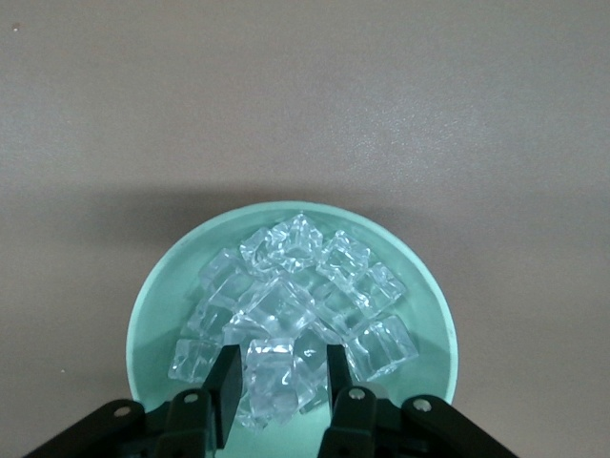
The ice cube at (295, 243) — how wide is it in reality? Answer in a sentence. Width-wise, the ice cube at (295, 243) comes in at 0.027 metres.
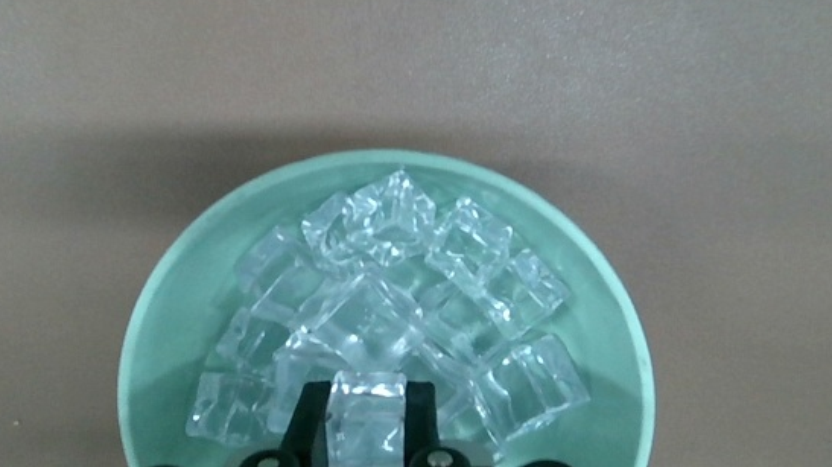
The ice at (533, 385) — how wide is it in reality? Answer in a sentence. Width-wise, the ice at (533, 385) comes in at 0.029 metres.
